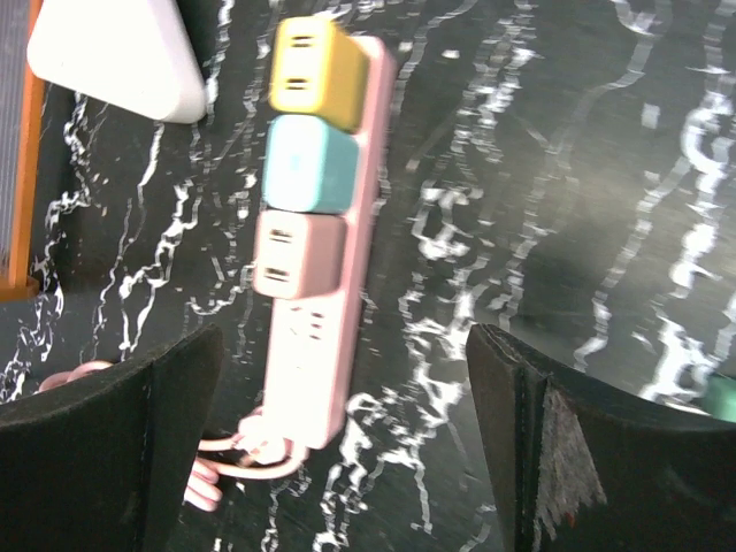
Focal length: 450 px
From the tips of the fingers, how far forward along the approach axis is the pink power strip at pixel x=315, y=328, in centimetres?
6
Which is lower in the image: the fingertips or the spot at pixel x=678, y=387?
the spot at pixel x=678, y=387
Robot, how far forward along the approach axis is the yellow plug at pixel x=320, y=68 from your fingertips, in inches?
4
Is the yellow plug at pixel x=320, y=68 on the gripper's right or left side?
left
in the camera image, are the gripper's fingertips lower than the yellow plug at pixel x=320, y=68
yes
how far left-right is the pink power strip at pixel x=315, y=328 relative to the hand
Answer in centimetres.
2 left
